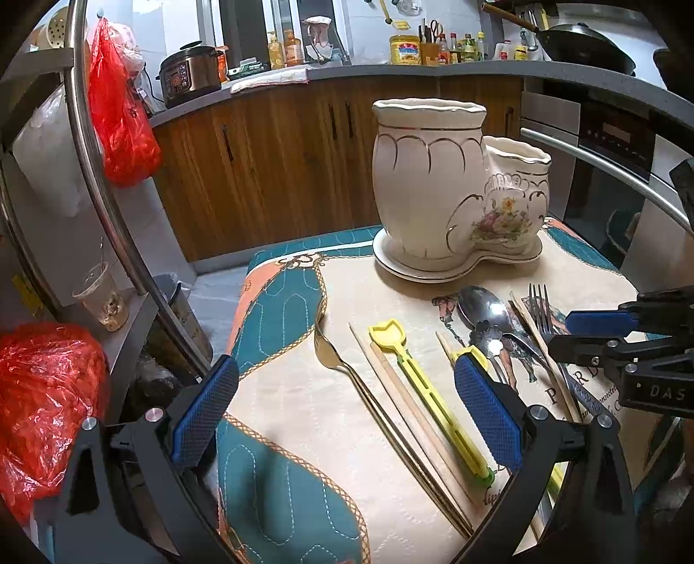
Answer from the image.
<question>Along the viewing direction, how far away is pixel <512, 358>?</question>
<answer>0.162 m</answer>
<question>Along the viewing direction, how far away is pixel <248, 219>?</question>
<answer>1.058 m</answer>
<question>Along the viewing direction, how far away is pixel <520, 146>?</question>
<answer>0.204 m</answer>
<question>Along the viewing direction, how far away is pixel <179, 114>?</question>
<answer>0.706 m</answer>
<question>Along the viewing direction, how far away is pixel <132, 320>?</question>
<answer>0.303 m</answer>
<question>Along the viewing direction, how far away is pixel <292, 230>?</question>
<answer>1.131 m</answer>
